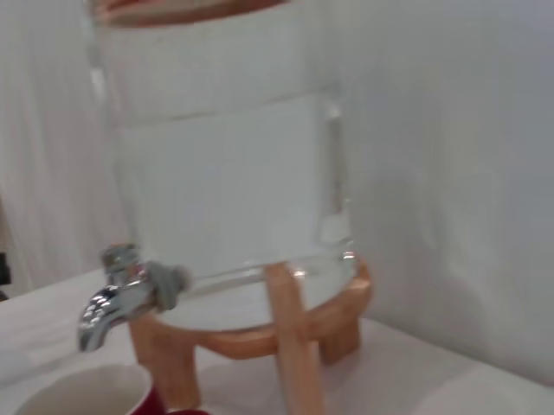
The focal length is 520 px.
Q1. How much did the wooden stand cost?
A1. Can't tell from the photo.

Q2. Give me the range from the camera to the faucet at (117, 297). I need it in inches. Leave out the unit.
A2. 12.1

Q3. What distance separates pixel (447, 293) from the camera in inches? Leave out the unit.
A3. 17.5

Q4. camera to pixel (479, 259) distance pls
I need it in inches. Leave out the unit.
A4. 16.1

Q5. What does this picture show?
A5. A clear drink dispenser with a silver tap sits on a wooden stand on a white surface, with a red cup that is pale inside partly in view at the bottom.

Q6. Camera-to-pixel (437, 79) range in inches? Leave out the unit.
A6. 15.2

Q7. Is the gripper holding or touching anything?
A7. No gripper or contact is clearly visible.

